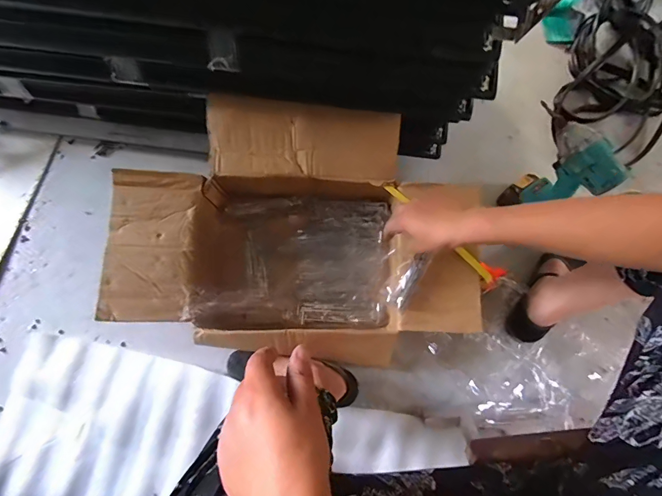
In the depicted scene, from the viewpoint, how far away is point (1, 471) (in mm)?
685

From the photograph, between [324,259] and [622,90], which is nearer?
[324,259]

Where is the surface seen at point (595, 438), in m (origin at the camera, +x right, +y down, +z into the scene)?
(0.302, 0.218, 0.417)

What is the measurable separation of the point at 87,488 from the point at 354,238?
67.5cm

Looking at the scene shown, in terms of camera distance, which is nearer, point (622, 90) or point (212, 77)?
point (212, 77)

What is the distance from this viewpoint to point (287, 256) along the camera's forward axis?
31.25 inches

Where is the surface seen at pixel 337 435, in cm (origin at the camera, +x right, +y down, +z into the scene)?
(1.3, 35.8, 70.4)

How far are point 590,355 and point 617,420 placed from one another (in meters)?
0.381

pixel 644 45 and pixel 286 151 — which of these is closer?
pixel 286 151

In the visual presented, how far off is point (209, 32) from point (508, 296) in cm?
68.6

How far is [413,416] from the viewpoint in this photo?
2.351 feet

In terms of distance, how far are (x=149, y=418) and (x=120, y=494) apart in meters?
0.128

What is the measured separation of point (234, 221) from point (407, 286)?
389 millimetres

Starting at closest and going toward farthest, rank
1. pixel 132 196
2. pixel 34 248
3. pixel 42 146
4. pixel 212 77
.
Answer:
pixel 212 77 < pixel 132 196 < pixel 34 248 < pixel 42 146

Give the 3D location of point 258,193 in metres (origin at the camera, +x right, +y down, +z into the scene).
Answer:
(-0.149, -0.112, 0.784)

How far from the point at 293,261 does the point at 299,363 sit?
49.5 cm

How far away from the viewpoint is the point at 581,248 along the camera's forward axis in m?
0.379

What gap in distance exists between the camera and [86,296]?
2.582 ft

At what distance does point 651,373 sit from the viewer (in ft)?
1.334

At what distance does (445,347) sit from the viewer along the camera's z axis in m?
0.756

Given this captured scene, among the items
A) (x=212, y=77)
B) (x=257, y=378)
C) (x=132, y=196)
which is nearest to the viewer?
(x=257, y=378)

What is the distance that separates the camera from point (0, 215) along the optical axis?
0.846 metres

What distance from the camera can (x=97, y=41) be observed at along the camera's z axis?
563mm
